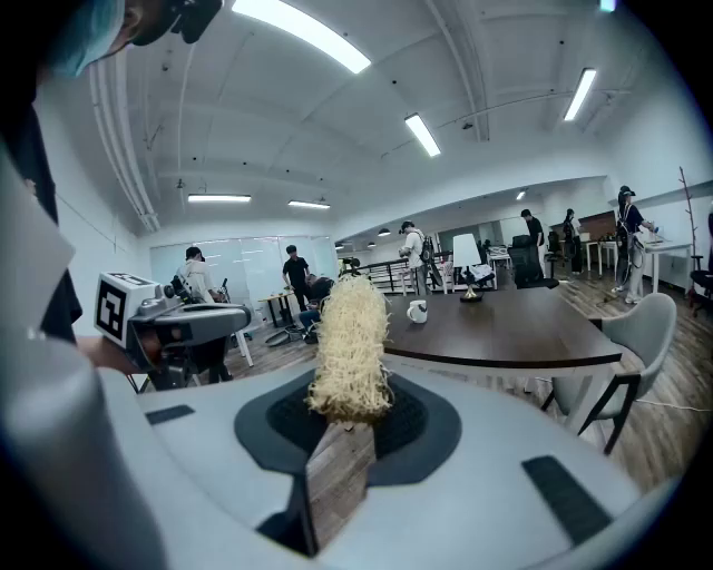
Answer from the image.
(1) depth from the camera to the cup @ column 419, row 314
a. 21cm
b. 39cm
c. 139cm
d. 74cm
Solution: d
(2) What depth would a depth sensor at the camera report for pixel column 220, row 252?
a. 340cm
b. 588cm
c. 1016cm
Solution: a
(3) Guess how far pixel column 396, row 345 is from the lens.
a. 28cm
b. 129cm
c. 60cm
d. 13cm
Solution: c
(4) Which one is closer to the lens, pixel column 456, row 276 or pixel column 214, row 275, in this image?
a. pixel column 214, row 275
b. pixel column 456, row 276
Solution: a
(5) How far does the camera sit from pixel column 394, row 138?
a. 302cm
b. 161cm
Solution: a
